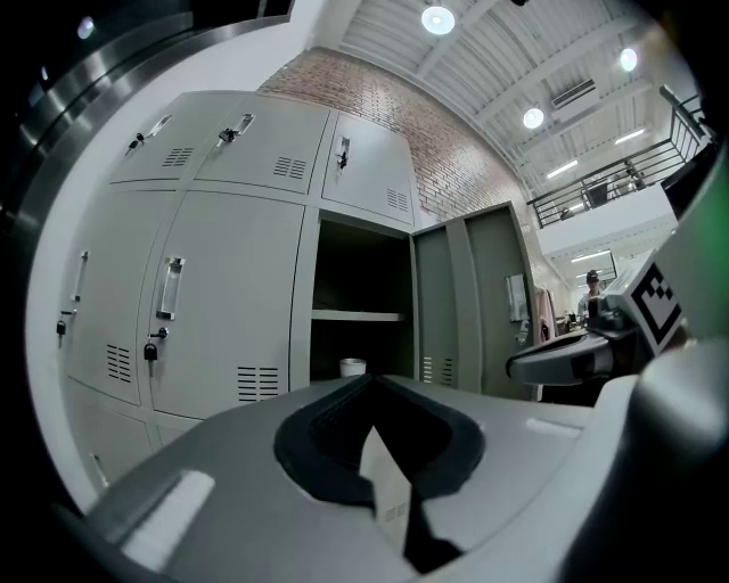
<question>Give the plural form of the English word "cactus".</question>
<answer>Cacti or cactuses</answer>
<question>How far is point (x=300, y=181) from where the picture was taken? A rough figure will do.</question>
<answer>In this image, the depth of point (x=300, y=181) is roughly 329 millimeters.</answer>
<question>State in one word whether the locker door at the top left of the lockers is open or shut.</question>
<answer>Shut</answer>
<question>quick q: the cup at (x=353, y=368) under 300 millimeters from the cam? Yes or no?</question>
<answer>no</answer>
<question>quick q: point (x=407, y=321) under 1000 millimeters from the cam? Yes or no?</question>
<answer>yes</answer>
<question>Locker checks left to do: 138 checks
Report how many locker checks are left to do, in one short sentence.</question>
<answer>There are 138 checks left to do.</answer>
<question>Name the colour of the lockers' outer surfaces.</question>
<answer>Light grey</answer>
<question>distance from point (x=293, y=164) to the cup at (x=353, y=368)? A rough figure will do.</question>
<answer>The estimated distance from the cup at (x=353, y=368) to point (x=293, y=164) is 506 millimeters.</answer>
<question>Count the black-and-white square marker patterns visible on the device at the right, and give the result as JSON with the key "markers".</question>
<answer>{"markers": 1}</answer>
